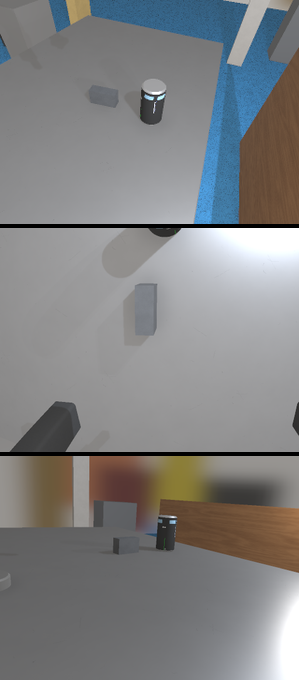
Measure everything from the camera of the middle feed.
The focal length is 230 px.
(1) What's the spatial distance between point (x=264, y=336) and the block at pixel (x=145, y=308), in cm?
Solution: About 23.2cm
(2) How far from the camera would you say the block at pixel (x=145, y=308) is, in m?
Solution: About 0.376m
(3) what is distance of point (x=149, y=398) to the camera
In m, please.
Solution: About 0.482m
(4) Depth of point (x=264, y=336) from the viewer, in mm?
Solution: About 410mm
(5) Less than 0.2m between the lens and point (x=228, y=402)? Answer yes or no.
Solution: No
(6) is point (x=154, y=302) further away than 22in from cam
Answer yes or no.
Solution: No
